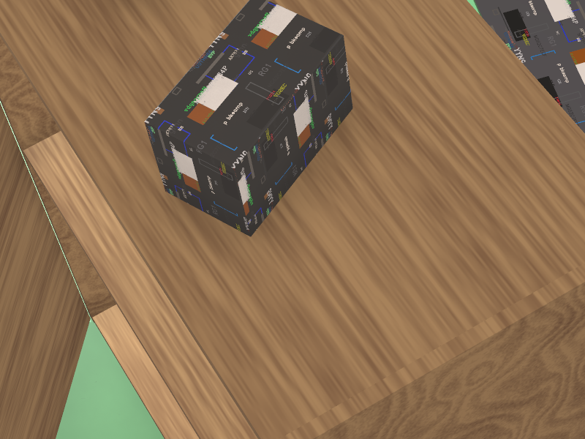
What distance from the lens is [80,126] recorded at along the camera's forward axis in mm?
1099

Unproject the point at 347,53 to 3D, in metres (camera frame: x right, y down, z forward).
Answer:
(0.037, -0.110, 1.108)

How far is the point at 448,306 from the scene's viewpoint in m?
0.99

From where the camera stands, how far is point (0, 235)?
1443mm

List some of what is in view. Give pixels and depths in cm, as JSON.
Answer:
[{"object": "box", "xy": [251, 114], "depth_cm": 99.4}]

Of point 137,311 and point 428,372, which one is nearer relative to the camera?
point 428,372

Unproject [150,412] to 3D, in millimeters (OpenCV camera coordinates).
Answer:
(-140, 189, 1642)

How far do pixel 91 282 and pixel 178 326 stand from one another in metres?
0.33

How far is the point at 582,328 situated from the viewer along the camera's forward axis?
3.416ft

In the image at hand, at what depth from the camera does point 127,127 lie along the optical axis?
1094 millimetres

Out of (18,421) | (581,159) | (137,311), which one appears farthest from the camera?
(18,421)

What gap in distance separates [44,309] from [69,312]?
75mm

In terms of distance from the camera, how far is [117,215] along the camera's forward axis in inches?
41.64

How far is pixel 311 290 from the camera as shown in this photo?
101.1cm

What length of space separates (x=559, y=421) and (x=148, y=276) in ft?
1.31

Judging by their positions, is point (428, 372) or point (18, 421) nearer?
point (428, 372)

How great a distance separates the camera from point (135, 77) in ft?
3.66

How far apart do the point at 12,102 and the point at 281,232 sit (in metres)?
0.45
